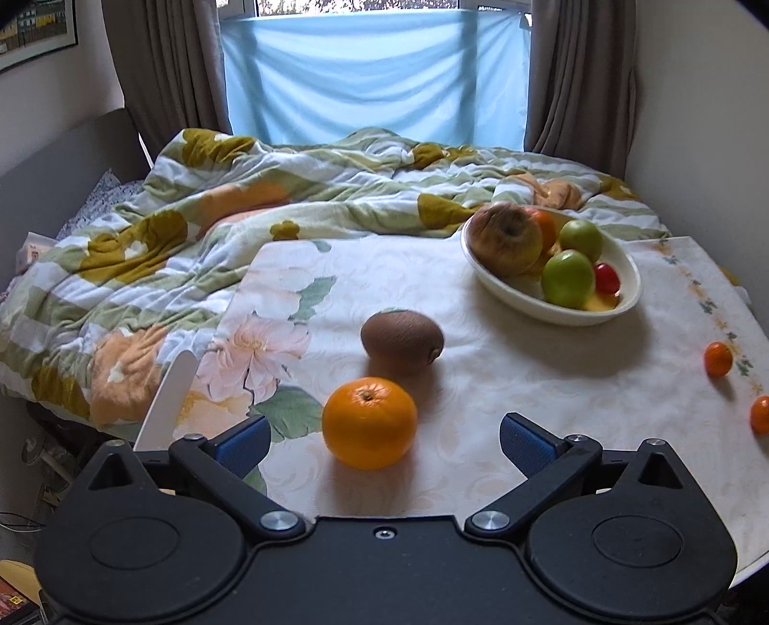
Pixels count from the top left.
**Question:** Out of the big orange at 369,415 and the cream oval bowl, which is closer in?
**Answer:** The big orange.

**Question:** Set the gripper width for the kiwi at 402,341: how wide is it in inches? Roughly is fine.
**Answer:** Around 2 in.

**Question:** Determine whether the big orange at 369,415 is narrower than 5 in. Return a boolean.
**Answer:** True

